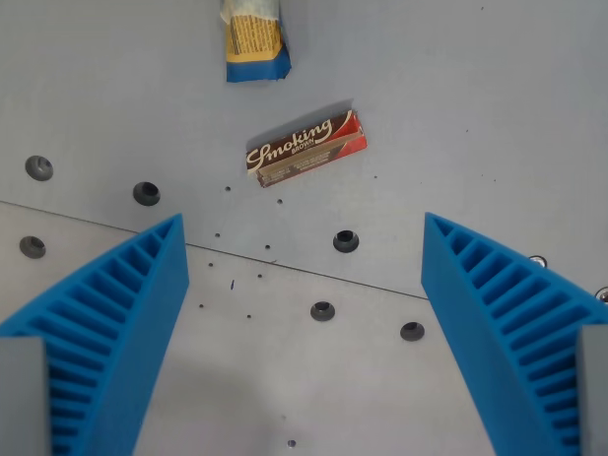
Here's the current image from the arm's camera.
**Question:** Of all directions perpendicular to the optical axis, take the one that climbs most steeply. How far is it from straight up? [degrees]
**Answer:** 64

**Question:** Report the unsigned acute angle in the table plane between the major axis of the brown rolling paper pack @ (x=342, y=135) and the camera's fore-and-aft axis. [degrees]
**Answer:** 68

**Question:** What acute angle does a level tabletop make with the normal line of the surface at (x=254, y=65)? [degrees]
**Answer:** 68

